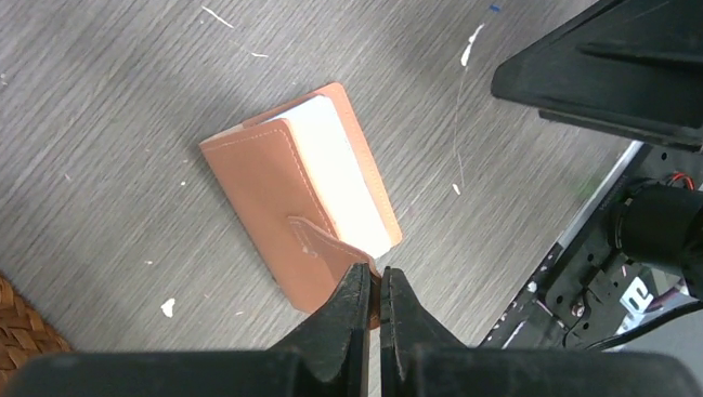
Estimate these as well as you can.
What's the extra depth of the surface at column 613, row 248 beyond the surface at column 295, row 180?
107 mm
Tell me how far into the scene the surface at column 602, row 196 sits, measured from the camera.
347 mm
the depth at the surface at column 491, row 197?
313 mm
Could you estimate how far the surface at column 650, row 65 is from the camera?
152 mm
